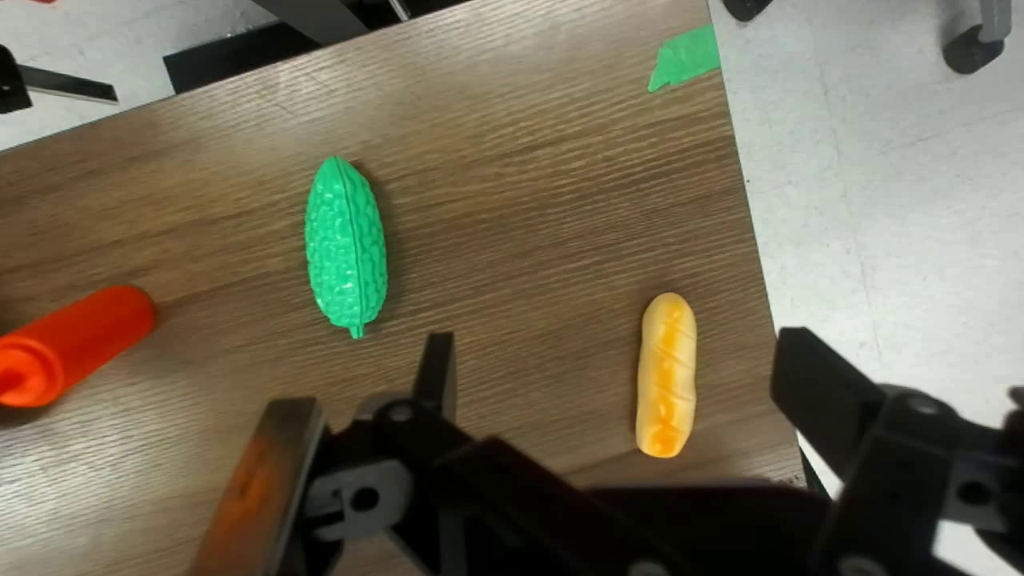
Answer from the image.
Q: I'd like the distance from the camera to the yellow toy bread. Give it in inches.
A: 13.8
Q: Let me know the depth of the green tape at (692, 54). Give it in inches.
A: 12.9
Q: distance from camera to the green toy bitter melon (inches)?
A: 12.1
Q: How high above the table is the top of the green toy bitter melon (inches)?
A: 1.6
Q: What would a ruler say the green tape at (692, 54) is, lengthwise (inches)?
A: 1.5
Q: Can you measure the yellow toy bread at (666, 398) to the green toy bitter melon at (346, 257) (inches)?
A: 7.9
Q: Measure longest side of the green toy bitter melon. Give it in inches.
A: 3.9
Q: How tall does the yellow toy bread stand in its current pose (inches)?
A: 1.0
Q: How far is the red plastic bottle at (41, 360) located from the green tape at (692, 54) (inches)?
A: 14.2
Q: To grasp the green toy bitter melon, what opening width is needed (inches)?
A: 1.6
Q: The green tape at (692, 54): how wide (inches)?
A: 0.9
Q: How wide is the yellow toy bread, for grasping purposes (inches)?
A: 1.3
